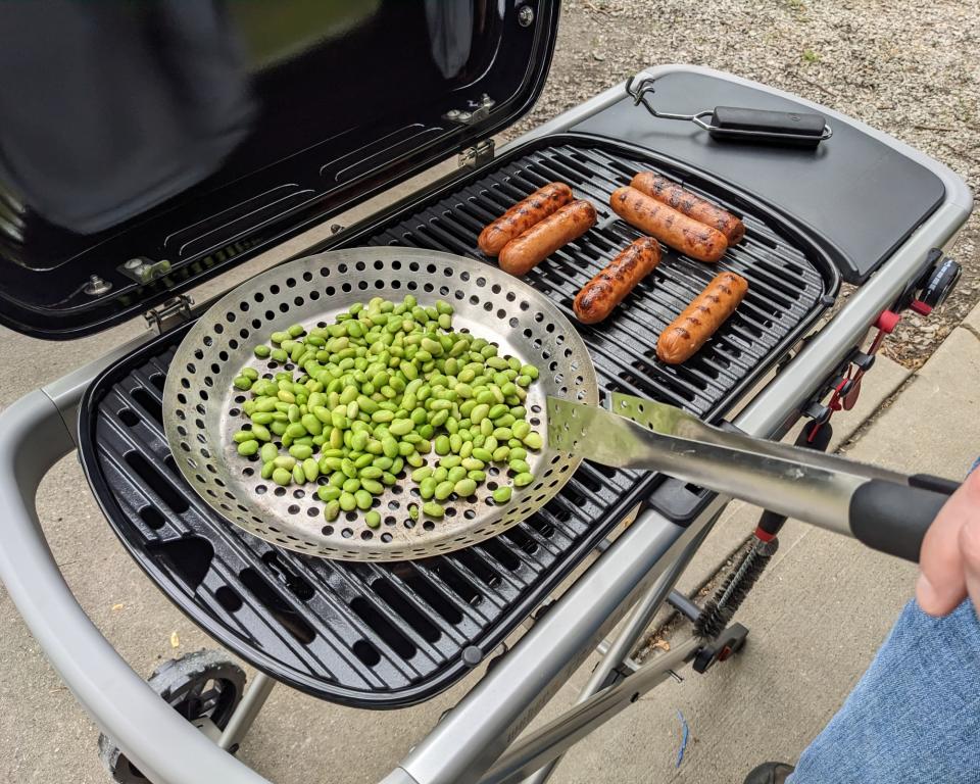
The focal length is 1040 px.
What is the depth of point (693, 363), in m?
0.823
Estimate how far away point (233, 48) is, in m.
0.763
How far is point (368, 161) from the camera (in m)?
0.881
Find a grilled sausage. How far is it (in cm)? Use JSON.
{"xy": [669, 225], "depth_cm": 89.7}
